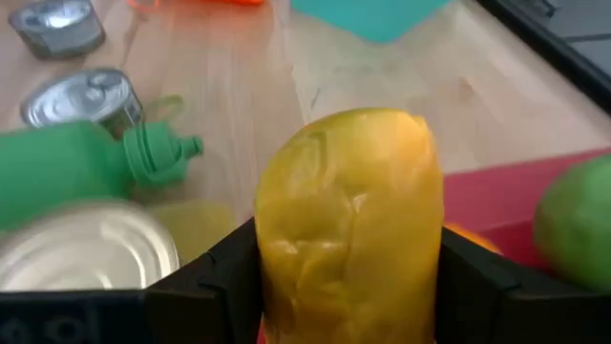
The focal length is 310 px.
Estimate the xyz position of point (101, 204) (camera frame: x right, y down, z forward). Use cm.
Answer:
(-9.0, 1.4, 13.4)

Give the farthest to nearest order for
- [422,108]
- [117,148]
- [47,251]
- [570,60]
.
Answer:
[570,60] > [422,108] > [117,148] > [47,251]

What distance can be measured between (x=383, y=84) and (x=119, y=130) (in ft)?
0.84

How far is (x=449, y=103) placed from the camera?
12.20 inches

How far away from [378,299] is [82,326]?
0.06 meters

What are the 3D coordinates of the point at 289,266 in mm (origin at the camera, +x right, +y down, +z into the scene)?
(-4, 22, 73)

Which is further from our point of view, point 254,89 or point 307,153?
point 254,89

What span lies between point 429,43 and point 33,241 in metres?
0.42

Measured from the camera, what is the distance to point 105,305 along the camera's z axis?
1.35 inches

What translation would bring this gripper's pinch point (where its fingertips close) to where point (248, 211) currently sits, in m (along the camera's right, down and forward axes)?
(-0.054, 0.011, 0.120)

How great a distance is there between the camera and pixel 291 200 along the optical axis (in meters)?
0.07

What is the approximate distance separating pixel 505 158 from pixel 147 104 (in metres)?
0.34

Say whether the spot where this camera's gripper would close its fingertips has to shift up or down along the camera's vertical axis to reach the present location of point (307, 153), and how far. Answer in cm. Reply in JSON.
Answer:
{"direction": "up", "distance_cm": 2.3}

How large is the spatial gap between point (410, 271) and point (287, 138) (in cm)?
21.6

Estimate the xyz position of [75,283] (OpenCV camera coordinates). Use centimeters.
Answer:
(-8.7, 4.2, 11.4)

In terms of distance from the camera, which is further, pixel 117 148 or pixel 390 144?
pixel 117 148

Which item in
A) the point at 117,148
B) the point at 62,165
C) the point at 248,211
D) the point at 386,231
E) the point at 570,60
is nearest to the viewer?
the point at 386,231

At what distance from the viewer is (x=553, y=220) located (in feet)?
0.55

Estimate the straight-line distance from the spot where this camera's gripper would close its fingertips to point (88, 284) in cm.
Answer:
9.6

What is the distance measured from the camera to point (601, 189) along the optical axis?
0.493ft

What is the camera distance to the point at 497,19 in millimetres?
423

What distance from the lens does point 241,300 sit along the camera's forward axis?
0.07 m

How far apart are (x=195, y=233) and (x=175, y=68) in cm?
26.2

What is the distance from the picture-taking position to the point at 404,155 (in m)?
0.07

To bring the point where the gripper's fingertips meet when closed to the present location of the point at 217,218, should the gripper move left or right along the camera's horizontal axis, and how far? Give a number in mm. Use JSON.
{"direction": "left", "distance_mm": 55}

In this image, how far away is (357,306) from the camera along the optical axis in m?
0.07
